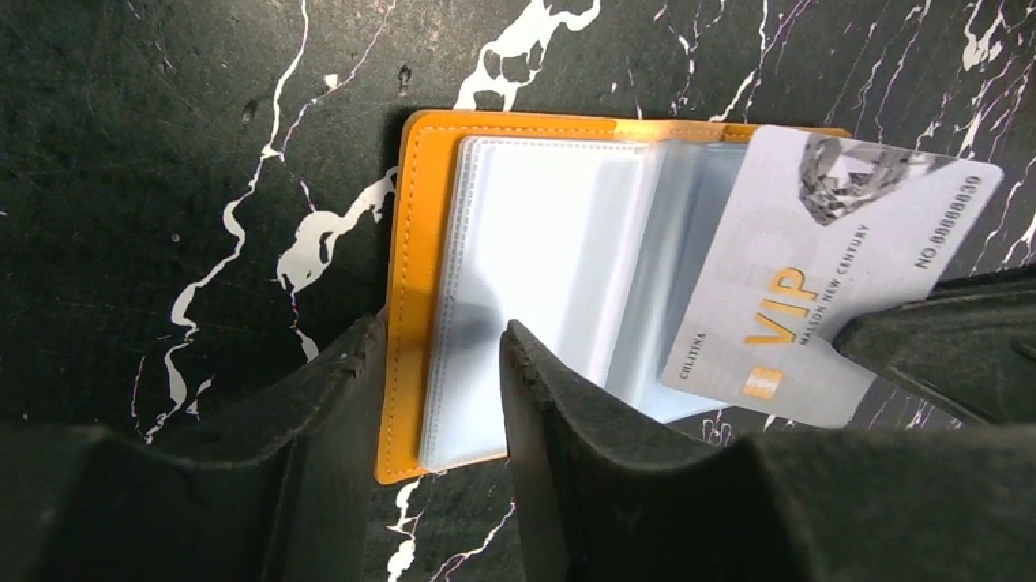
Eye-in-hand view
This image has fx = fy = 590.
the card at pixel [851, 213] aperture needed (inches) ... 1.9
